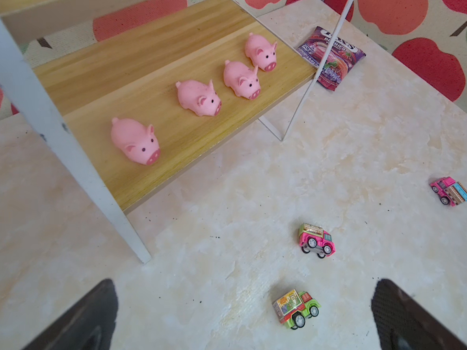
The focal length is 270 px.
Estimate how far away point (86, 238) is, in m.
0.36
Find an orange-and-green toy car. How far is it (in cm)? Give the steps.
Position in the image: (295, 306)
Endpoints: (279, 320), (312, 298)
Size in the image = sqrt((312 - 279)^2 + (320 - 298)^2) = 40 px
Real size ≈ 4.8 cm
Distance = focal length * real size / size in the image = 270 * 4.8 / 40 = 32.4 cm
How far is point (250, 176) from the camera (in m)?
0.44
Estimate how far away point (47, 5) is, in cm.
9.4
